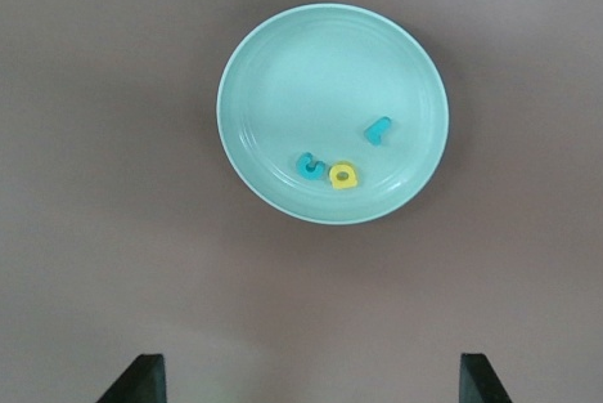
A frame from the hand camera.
1. How far ahead of the fingertips is the pale mint-green plate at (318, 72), measured along the gripper's pointing direction? No need to be exact.
Approx. 274 mm
